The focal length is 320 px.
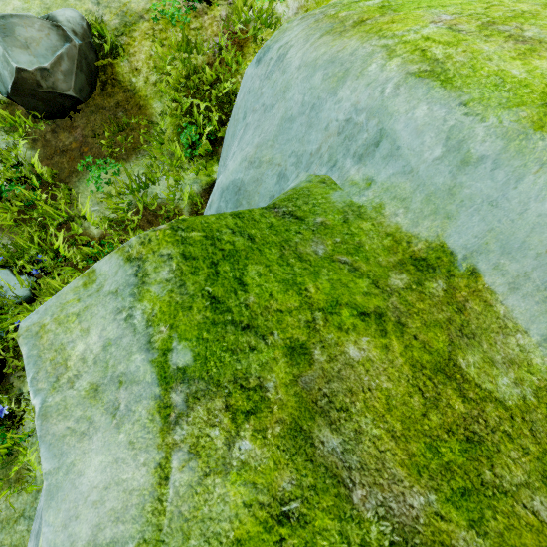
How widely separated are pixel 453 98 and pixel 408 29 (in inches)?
31.7

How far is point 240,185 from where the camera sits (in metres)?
2.79

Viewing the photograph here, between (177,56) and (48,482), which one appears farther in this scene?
(177,56)

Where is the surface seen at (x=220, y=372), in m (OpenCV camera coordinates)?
(-0.24, 0.44, 1.45)

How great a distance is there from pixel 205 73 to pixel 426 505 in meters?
5.28

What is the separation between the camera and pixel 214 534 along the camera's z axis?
1199 millimetres

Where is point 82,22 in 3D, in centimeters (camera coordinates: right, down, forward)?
(-248, -325, 388)

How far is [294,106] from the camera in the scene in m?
2.39

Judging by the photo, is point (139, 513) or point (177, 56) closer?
point (139, 513)

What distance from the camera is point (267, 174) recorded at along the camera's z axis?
105 inches

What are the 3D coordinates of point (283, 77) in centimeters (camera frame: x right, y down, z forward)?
(8, -161, 251)

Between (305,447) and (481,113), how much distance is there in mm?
1769

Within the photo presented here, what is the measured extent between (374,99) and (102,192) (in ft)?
12.6

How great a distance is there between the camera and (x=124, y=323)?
5.55 ft

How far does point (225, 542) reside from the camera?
1.19 meters

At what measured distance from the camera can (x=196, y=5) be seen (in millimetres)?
4523

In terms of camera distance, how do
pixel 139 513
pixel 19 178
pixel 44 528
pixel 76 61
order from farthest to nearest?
pixel 19 178, pixel 76 61, pixel 44 528, pixel 139 513

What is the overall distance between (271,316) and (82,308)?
1.15 metres

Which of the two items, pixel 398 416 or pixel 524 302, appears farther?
pixel 524 302

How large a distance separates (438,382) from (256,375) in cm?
79

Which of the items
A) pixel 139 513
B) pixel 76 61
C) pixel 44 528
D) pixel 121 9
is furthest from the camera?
pixel 121 9

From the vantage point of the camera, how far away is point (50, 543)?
1.46m

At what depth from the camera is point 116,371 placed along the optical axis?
1.63 m
